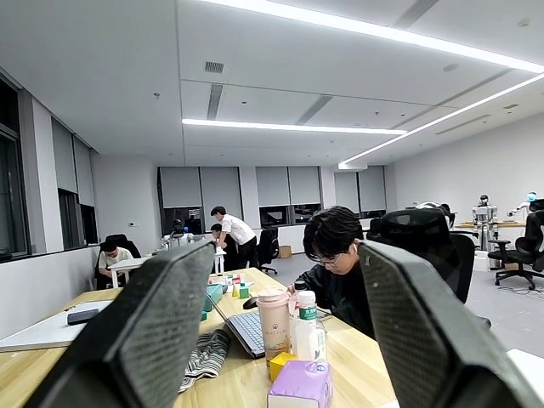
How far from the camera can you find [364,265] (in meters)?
0.092

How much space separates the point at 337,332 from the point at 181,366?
2.632 feet

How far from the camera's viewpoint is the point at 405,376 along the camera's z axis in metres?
0.068

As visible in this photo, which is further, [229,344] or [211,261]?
[229,344]

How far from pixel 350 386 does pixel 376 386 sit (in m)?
0.053

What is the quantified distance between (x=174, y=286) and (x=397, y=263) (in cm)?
6.2

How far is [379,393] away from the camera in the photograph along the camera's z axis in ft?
1.734

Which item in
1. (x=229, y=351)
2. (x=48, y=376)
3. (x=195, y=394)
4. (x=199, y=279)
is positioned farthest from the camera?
(x=229, y=351)

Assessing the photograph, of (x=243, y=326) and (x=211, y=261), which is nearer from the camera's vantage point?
(x=211, y=261)

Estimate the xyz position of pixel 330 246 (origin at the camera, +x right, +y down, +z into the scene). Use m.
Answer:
(0.173, 0.080, 0.905)

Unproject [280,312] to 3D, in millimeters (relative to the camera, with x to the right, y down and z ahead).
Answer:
(0, 221, 646)

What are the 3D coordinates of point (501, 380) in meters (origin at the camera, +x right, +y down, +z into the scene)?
(0.040, 0.029, 0.046)

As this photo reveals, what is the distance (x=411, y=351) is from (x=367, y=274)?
0.094ft

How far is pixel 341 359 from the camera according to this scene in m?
0.654

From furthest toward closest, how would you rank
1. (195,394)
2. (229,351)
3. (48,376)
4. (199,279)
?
(229,351), (195,394), (199,279), (48,376)

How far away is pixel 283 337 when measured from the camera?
644 mm

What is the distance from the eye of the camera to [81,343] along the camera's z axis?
5.2cm

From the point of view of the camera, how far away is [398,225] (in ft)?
4.240

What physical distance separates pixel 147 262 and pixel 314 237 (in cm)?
87.8

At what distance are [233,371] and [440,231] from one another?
1.041 meters

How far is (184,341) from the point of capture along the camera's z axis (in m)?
0.076

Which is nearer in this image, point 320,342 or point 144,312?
point 144,312

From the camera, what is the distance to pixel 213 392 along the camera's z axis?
0.563 metres
